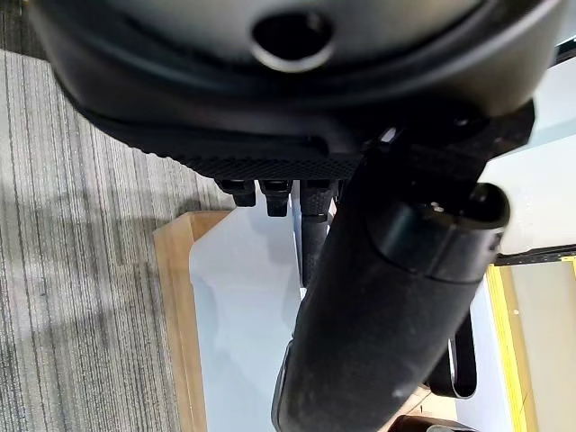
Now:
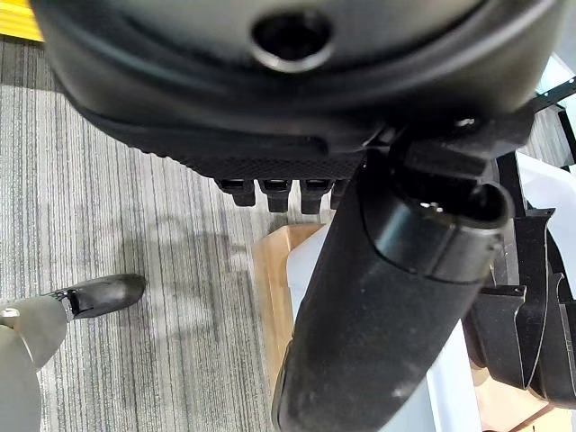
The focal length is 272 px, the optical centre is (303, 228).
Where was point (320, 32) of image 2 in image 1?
on the gripper
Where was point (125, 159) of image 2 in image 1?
out of view
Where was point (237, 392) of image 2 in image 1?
[133, 403]
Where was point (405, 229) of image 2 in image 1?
on the gripper
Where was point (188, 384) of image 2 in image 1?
[66, 401]
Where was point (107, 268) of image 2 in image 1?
out of view
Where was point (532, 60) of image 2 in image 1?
on the gripper
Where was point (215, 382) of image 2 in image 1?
[104, 395]
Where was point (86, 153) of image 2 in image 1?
out of view
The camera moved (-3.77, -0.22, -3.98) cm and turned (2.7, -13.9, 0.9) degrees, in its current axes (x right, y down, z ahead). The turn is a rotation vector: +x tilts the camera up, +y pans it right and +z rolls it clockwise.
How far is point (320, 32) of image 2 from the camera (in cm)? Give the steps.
In image 1: it moves with the camera, so can't triangulate
Depth by eye ≈ 4.4 cm
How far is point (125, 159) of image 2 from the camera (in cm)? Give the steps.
In image 1: out of view, so can't triangulate
Depth by eye ≈ 56.7 cm
